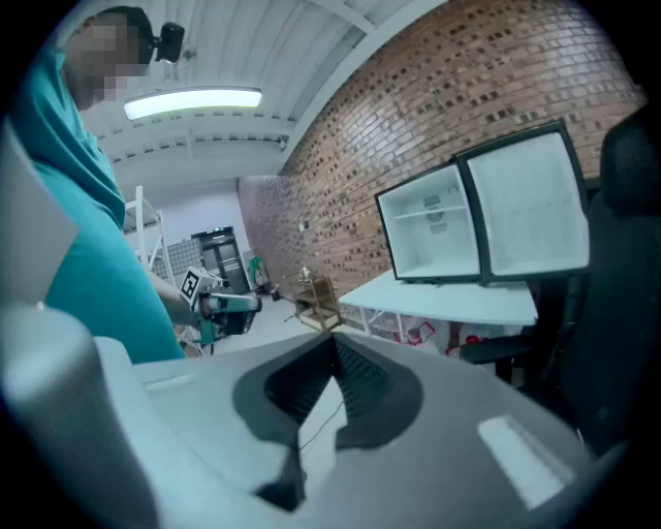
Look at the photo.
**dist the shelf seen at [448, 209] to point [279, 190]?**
Approx. 2.50 m.

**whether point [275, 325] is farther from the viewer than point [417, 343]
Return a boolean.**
True

